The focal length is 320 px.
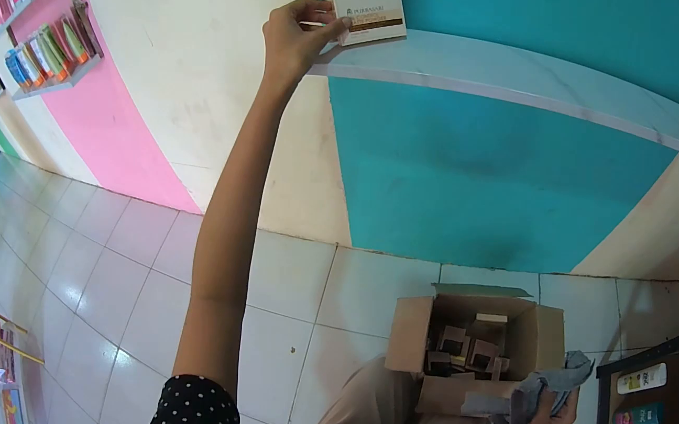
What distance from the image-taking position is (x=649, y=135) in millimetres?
239

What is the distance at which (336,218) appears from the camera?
2.681 feet

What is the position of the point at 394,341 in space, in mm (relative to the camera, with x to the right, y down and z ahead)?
(105, 264, 609)

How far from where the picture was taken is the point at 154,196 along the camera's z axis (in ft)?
3.474

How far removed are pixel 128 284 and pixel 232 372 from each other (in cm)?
93.6

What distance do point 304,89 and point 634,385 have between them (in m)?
0.988

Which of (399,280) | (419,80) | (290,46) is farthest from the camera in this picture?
(399,280)

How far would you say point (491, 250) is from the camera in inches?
30.28

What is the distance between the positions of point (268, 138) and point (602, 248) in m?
0.857

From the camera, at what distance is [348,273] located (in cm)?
88.9

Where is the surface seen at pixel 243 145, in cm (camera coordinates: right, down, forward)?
(-8.6, -5.7, 27.2)

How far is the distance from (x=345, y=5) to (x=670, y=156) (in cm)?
60.0

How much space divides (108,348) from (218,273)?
0.955 m

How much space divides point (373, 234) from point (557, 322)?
506 mm

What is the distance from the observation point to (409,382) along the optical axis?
0.617 metres

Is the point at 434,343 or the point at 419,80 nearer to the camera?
the point at 419,80

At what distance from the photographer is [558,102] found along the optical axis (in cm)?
26.9

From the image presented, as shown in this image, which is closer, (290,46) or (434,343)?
(290,46)

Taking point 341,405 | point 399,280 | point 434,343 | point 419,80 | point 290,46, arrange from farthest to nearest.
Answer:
point 399,280, point 434,343, point 341,405, point 419,80, point 290,46

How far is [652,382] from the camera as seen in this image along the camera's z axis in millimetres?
383

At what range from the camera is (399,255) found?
0.890 m

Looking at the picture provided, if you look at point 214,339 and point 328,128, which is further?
point 328,128

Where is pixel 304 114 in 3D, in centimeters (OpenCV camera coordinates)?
(-6.5, -16.9, 54.7)
